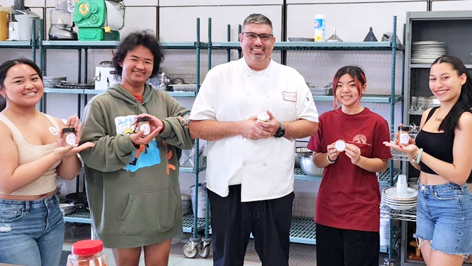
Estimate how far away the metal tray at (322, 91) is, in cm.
433.2
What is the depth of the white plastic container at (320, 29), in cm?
433.6
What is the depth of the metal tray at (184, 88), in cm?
460.2
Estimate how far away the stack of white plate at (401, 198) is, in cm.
346.1
